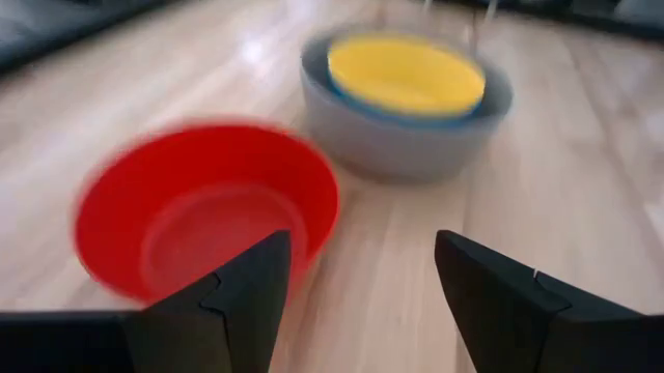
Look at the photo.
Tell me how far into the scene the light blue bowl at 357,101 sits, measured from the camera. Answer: 226 millimetres
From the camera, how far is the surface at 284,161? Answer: 209 millimetres
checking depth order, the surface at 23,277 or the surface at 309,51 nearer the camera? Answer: the surface at 23,277
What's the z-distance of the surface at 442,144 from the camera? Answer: 210 millimetres
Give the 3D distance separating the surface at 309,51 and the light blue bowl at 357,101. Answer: 79 millimetres
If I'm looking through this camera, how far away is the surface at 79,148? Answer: 238 millimetres
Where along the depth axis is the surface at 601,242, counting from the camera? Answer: 230 millimetres
